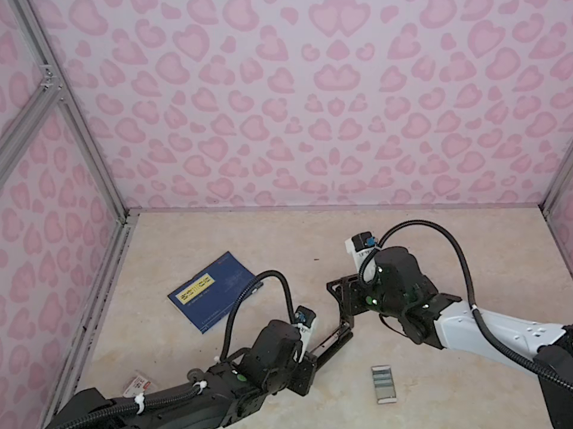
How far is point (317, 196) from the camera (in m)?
1.237
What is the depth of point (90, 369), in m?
0.941
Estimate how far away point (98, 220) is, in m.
1.164
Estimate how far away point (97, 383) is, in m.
0.928
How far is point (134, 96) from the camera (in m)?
0.993
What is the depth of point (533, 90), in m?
1.000
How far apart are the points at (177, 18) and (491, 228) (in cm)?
90.2
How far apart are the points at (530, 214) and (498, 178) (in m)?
0.142
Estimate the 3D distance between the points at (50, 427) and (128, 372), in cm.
50.4
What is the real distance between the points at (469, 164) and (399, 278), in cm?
59.3
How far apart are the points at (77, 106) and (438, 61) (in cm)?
80.0
